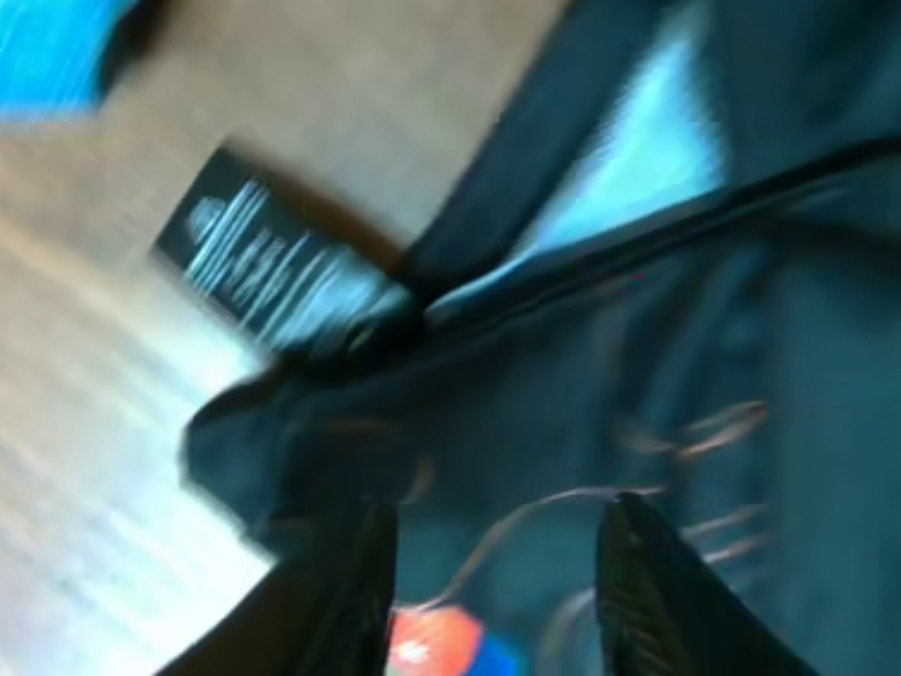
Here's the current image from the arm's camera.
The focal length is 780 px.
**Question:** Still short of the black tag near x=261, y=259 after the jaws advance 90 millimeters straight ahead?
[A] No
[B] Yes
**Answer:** [A] No

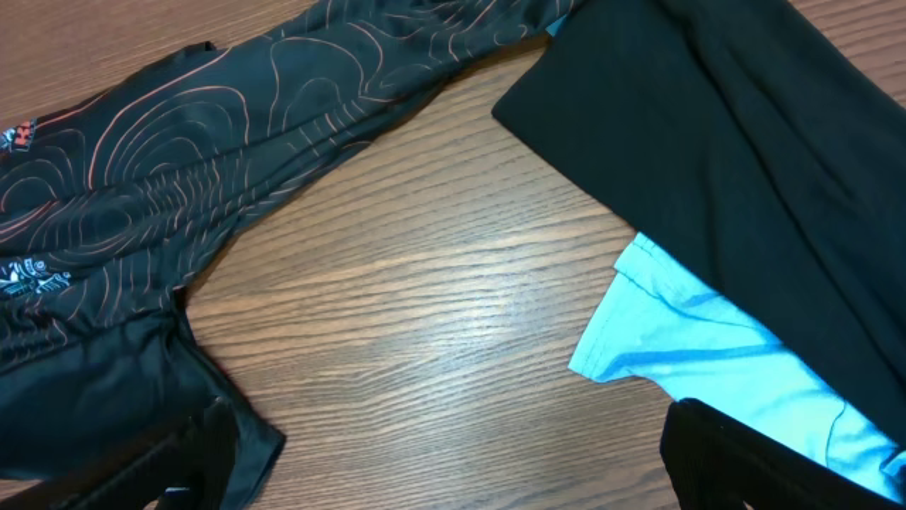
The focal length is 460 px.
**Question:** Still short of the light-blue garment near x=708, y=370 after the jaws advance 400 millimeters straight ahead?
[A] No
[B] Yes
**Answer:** [A] No

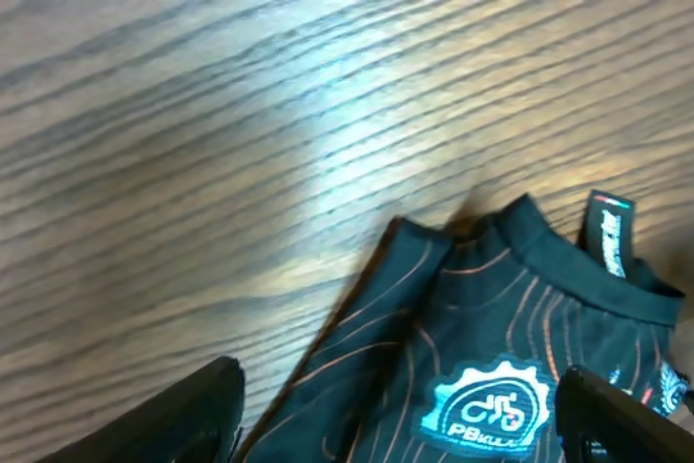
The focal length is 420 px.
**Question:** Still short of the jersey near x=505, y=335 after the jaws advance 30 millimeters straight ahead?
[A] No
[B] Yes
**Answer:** [B] Yes

